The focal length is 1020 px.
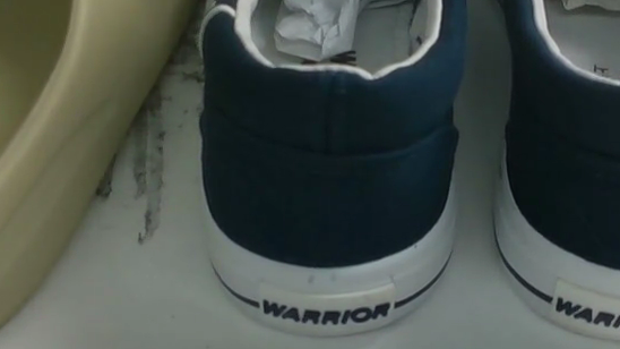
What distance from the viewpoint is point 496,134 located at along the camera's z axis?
337 mm

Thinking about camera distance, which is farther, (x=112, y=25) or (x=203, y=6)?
(x=203, y=6)

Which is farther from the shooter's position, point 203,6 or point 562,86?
point 203,6

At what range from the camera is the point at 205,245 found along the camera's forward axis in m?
0.319

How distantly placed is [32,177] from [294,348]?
0.084 metres

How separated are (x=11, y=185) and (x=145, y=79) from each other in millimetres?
71

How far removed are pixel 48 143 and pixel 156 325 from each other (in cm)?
6.3

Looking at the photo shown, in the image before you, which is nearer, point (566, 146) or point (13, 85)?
point (566, 146)

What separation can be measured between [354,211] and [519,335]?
2.64 inches

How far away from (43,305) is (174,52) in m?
0.106

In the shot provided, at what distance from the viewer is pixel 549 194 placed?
0.262 m

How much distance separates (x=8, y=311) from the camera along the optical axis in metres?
0.296

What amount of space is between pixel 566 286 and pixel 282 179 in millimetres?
83

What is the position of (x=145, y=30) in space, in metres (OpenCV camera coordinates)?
(-0.048, -0.042, 0.308)

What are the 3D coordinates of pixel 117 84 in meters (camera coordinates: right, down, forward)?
(-0.055, -0.026, 0.298)

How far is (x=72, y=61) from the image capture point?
270 mm

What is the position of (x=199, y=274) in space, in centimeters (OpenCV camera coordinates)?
(-3.3, 3.0, 31.1)

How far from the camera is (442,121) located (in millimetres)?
267

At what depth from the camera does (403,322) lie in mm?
293

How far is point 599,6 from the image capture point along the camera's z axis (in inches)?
13.37

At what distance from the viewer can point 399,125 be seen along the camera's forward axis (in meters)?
0.248
